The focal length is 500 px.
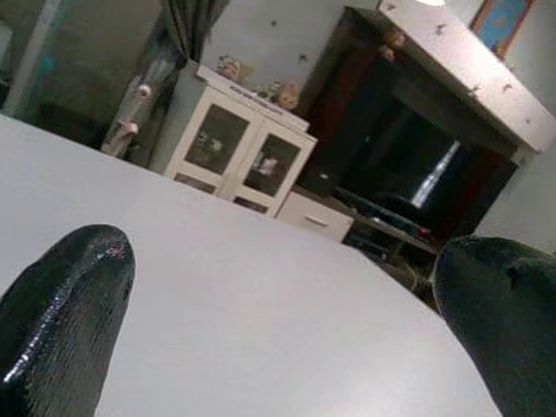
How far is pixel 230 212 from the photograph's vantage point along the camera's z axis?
81.1cm

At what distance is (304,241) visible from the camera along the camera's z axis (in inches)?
34.54

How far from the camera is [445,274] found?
0.104 m

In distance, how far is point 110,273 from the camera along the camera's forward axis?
3.39 inches

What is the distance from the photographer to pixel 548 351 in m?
0.074

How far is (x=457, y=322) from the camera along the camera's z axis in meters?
0.101

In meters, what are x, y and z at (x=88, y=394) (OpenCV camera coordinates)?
(-0.031, 0.030, 0.079)

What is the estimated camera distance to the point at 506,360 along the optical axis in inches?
3.30

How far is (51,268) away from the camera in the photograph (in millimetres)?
74

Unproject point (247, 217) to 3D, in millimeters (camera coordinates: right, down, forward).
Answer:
(-51, 14, 833)

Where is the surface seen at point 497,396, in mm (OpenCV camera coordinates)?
(38, 33, 87)

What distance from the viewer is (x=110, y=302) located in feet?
0.288
